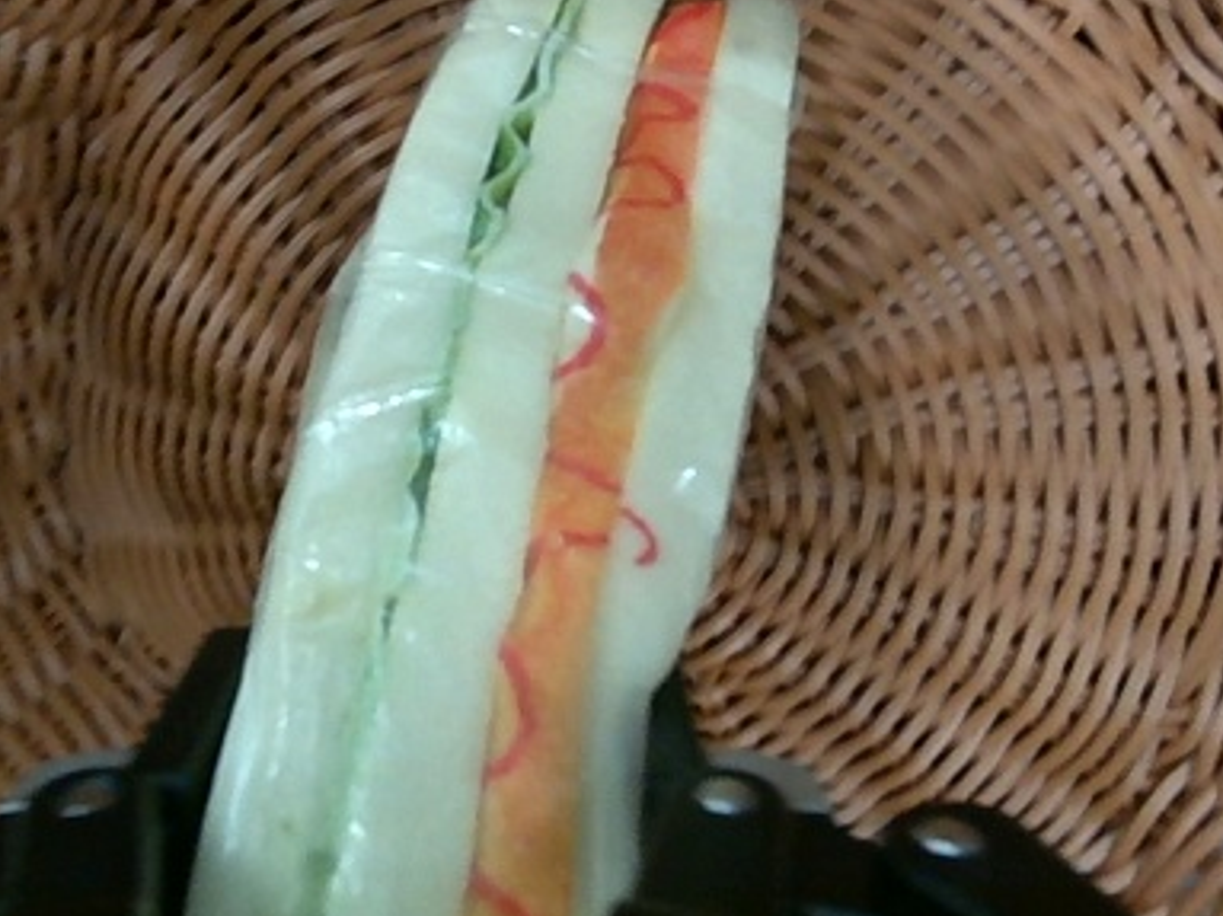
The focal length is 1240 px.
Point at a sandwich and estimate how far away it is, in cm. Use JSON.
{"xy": [502, 563], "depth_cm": 13.2}
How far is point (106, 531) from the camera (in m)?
0.24
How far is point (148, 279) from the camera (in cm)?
22.2
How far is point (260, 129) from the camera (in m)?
0.21
